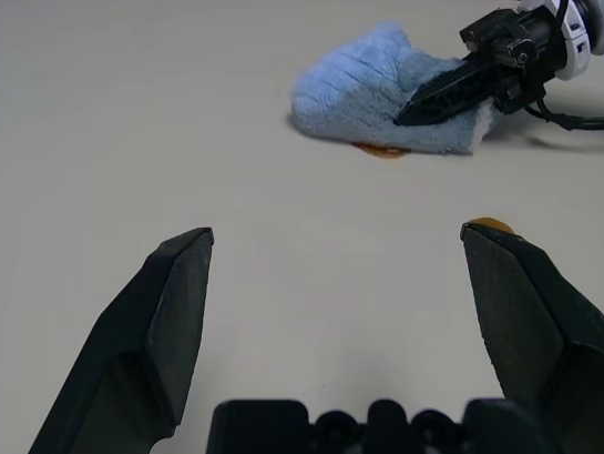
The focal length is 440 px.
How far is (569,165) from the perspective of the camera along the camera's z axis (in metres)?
0.347

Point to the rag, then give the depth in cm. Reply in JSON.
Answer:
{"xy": [377, 89], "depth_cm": 34.2}

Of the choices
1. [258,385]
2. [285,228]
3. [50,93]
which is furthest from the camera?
[50,93]

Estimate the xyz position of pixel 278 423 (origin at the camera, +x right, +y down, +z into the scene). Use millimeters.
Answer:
(-3, 28, 63)

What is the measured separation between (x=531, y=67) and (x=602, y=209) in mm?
117

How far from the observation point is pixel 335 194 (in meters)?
0.305

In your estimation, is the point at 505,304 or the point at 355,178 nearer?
the point at 505,304

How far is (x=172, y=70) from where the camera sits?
44.8 centimetres

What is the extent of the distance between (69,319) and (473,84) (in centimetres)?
31.3

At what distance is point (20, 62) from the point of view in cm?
44.7

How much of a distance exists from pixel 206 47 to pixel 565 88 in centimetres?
39.7

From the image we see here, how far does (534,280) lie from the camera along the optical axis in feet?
0.296

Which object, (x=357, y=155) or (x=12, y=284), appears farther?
(x=357, y=155)

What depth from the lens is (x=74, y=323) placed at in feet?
0.716

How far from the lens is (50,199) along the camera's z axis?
28.8 centimetres

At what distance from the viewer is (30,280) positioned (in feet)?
0.778

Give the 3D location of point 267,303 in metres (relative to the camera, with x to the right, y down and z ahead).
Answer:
(-0.018, 0.041, 0.233)

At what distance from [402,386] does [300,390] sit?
0.153 ft
